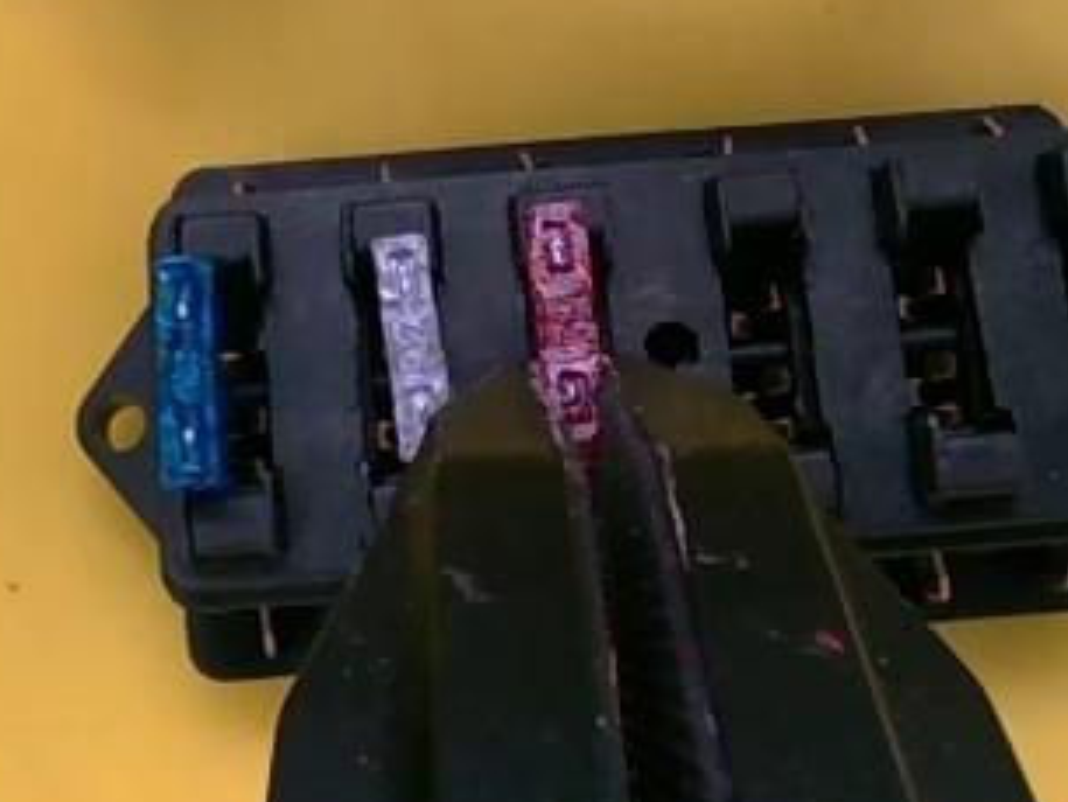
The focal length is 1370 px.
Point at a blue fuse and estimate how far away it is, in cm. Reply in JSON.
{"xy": [190, 383], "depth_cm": 11.4}
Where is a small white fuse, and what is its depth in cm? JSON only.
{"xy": [400, 257], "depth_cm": 11.7}
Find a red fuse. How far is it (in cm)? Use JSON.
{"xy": [558, 243], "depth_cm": 11.6}
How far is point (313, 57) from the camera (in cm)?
15.3
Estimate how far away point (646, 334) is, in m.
0.12
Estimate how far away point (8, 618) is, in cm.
14.0
